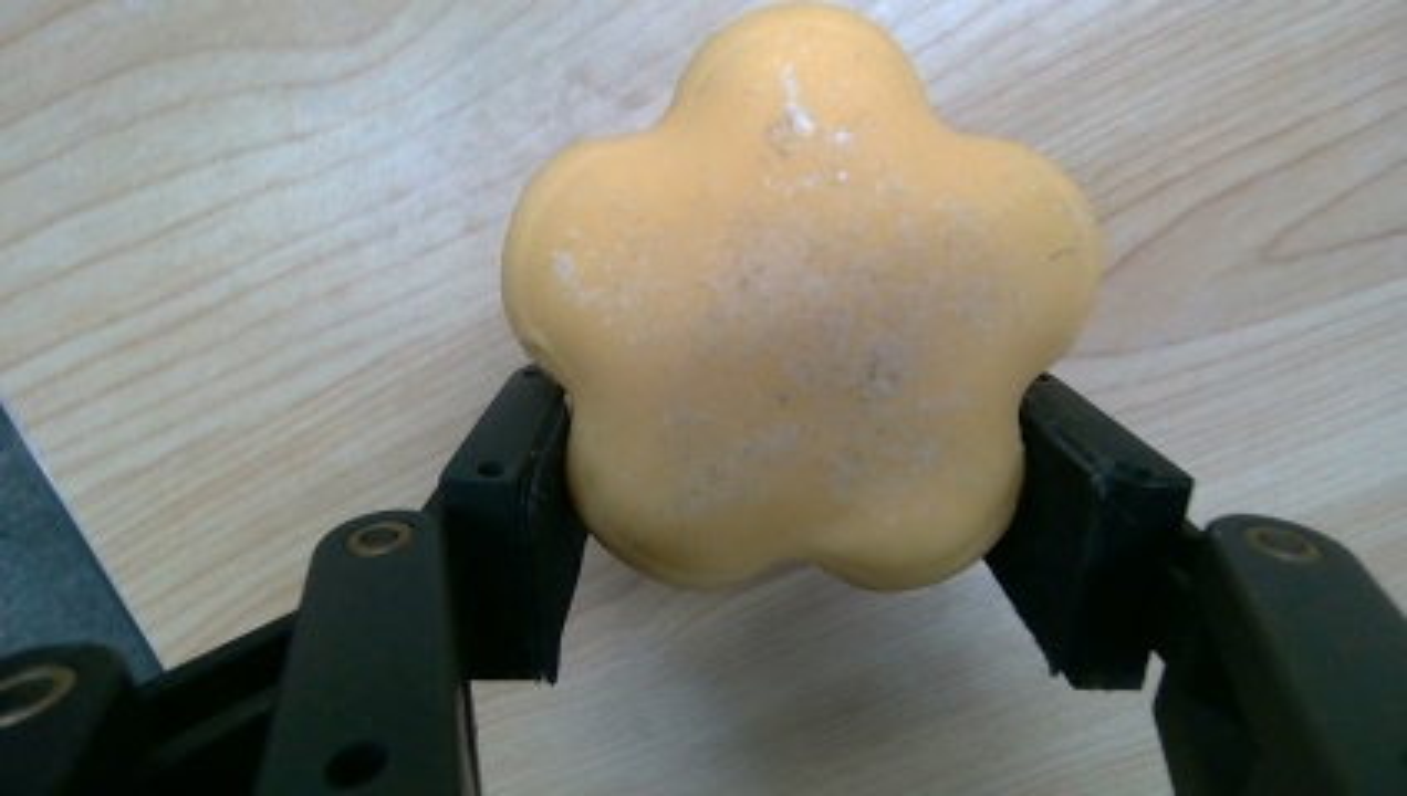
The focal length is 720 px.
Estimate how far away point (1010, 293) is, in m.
0.075
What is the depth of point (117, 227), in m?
0.123
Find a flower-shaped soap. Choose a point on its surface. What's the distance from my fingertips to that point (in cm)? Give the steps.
Where the fingertips would meet: at (768, 411), depth: about 11.2 cm
Flower-shaped soap: at (804, 266), depth: about 7.2 cm
Forward = object depth - fingertip depth = 7.2 - 11.2 = -4.0 cm
Right of the fingertips: about 0.0 cm
Down from the fingertips: about -1.5 cm
Total distance = sqrt(forward^2 + right^2 + down^2) = sqrt((-4.0)^2 + 0.0^2 + (-1.5)^2) = 4.3 cm
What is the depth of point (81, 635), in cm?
87.0
